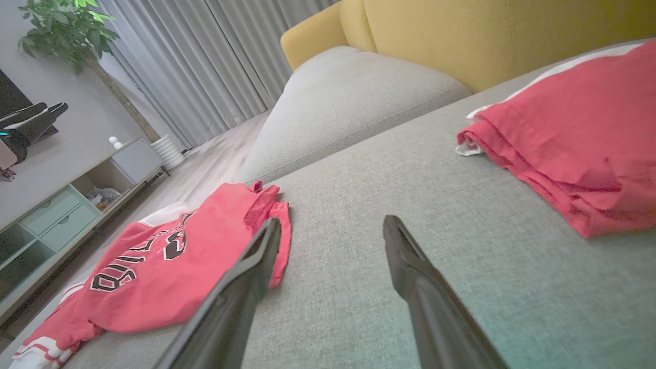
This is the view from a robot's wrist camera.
Question: Let me know whether the spot at (566, 334) is farther from the camera than 23 centimetres.
Answer: nope

Question: depth of the spot at (525, 108)
A rough figure will do. Spell it out.
Answer: seventeen centimetres

Question: Camera-to-spot at (462, 169) range? A rough figure will do. Spell it out.
Answer: twenty centimetres

